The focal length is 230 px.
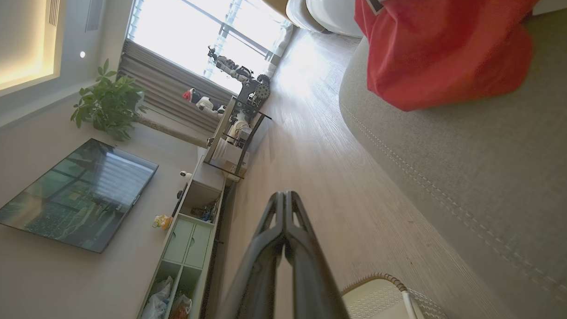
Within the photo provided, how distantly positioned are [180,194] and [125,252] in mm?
746

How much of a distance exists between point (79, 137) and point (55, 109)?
558mm

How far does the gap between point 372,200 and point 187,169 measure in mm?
2624

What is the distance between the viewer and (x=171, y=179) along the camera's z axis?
8.614 ft

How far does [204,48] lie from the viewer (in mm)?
3582

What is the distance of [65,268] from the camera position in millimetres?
1509

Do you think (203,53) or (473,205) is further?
(203,53)

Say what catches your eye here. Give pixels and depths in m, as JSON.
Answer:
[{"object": "TV", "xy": [74, 194], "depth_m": 1.883}, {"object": "plant", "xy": [107, 101], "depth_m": 2.611}, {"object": "low cabinet", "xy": [186, 239], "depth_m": 1.785}]

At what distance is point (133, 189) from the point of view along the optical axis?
7.250 ft

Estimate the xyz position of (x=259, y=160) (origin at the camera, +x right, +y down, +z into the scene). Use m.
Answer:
(-0.227, 0.012, 2.208)

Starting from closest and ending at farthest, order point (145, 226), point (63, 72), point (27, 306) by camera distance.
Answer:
point (27, 306)
point (145, 226)
point (63, 72)

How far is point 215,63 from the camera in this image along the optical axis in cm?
317.4

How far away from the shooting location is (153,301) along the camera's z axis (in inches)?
55.70

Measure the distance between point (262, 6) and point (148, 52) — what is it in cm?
183.0

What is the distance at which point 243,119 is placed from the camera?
3.530 meters

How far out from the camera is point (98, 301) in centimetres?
146.5

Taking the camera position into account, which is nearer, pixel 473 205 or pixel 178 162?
pixel 473 205

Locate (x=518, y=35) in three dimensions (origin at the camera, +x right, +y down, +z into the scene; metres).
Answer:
(0.203, -0.107, 0.190)
